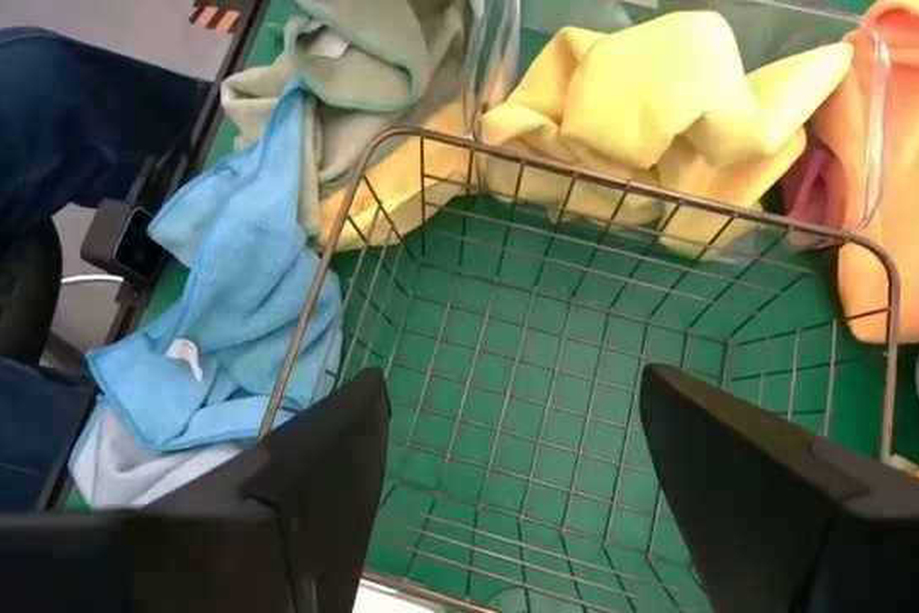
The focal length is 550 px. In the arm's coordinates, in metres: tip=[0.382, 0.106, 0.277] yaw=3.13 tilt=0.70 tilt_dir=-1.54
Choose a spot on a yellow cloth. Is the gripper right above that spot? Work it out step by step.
Yellow cloth: pixel (637, 103)
Going straight down, the gripper lands at: (489, 470)
Offset right in the picture ~ 0.086 m
Offset up in the picture ~ 0.193 m
Picture right, in the arm's axes = (cos(yaw), sin(yaw)) = (cos(3.13), sin(3.13)) = (-1.000, 0.012)
Picture up, in the arm's axes = (-sin(yaw), cos(yaw)) = (-0.012, -1.000)
Move = offset right * picture right + offset up * picture up = 0.086 * (-1.000, 0.012) + 0.193 * (-0.012, -1.000) = (-0.088, -0.192) m
New position = tip + move = (0.382, 0.106) + (-0.088, -0.192) = (0.294, -0.086) m
Distance to move = sqrt((-0.088)**2 + (-0.192)**2) = 0.211 m
Lined up (within 0.02 m)? 0.211 >= 0.02, so no
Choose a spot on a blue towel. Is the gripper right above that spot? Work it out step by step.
Blue towel: pixel (191, 397)
Going straight down, the gripper lands at: (489, 470)
Offset right in the picture ~ -0.197 m
Offset up in the picture ~ 0.045 m
Picture right, in the arm's axes = (cos(yaw), sin(yaw)) = (cos(3.13), sin(3.13)) = (-1.000, 0.012)
Picture up, in the arm's axes = (-sin(yaw), cos(yaw)) = (-0.012, -1.000)
Move = offset right * picture right + offset up * picture up = -0.197 * (-1.000, 0.012) + 0.045 * (-0.012, -1.000) = (0.196, -0.047) m
New position = tip + move = (0.382, 0.106) + (0.196, -0.047) = (0.578, 0.059) m
Distance to move = sqrt(0.196**2 + (-0.047)**2) = 0.202 m
Lined up (within 0.02 m)? 0.202 >= 0.02, so no
